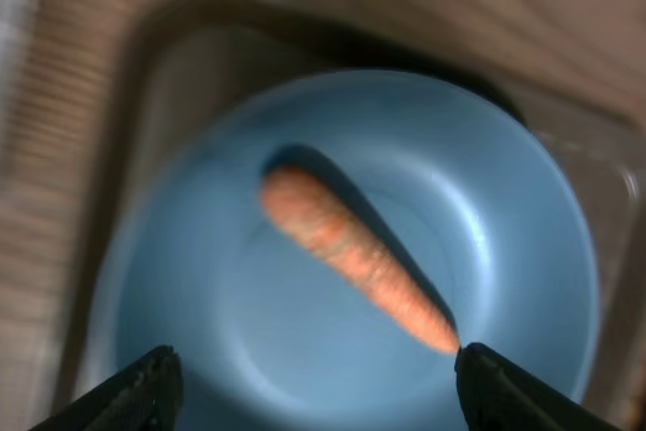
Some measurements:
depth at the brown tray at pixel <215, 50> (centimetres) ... 17.9
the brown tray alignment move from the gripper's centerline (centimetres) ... left 4.4 / up 6.3
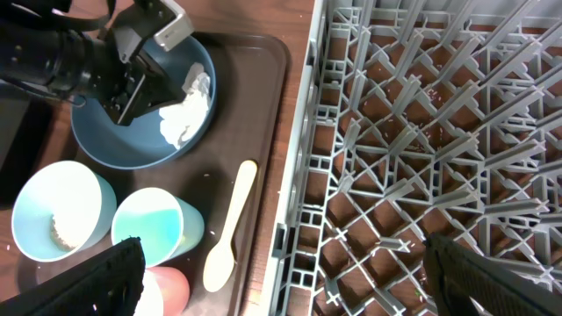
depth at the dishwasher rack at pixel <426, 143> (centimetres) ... 33.5
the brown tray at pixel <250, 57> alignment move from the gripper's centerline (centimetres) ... left 4.3 / up 3.0
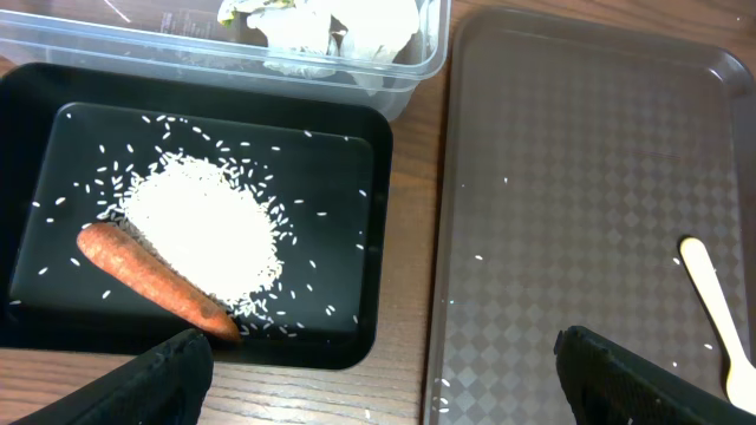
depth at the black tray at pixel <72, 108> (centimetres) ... 29.6
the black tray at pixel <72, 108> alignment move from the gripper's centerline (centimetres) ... left 24.0 / up 1.6
